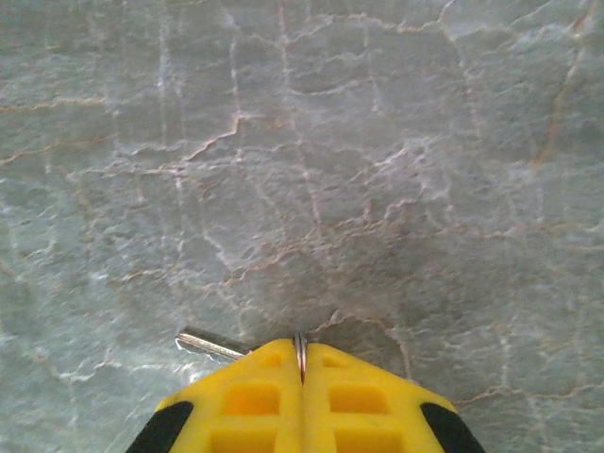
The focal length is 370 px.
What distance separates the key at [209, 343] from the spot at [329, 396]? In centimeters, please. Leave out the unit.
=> 4.6
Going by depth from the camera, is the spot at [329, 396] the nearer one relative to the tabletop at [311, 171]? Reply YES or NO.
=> YES.
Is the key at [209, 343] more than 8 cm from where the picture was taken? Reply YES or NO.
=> YES.
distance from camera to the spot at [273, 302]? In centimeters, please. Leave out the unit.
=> 9.9
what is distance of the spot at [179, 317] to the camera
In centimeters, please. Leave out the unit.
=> 10.3
